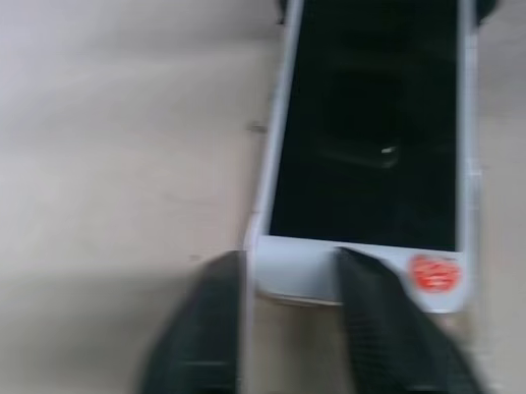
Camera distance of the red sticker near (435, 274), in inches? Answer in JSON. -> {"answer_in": 3.8}
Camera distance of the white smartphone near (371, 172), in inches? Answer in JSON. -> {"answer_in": 4.1}
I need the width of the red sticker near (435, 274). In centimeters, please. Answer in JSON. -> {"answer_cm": 1.1}
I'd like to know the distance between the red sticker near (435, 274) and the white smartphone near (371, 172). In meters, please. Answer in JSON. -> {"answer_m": 0.030}
